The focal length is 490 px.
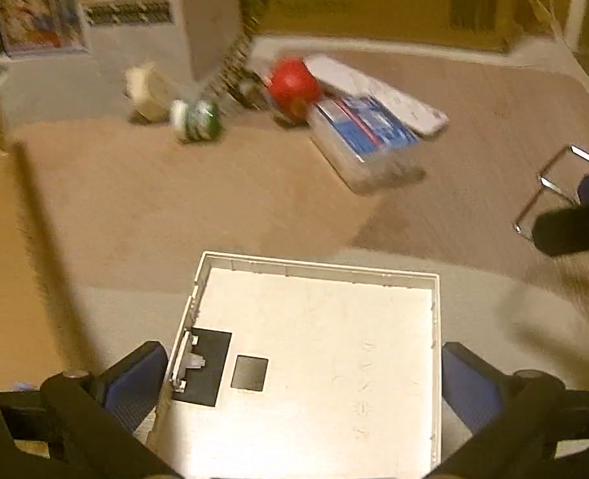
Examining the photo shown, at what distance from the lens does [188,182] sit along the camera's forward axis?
343 millimetres

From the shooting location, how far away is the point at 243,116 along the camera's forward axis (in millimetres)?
408

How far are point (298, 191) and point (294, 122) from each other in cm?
9.1

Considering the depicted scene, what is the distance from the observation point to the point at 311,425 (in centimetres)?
13.7

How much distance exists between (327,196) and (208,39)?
0.833 ft

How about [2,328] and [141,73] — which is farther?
[141,73]

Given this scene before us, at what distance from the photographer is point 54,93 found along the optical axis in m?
0.479

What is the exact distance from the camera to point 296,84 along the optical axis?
372 millimetres

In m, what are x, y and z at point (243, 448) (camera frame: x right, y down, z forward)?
(-0.015, 0.062, 0.134)

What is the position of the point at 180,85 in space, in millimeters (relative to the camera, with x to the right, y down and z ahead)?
(-116, -155, 464)

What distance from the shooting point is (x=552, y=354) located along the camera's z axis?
0.749 feet

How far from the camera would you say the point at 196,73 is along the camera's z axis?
1.517 feet

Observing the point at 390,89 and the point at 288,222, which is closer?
the point at 288,222

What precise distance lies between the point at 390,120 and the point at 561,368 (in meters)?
0.207

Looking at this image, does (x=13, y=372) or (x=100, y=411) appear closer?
(x=100, y=411)

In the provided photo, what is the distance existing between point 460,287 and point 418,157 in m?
0.128

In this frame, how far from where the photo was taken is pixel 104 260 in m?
0.289

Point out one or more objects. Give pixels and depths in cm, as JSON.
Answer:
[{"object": "white tray", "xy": [317, 372], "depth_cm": 14.8}]
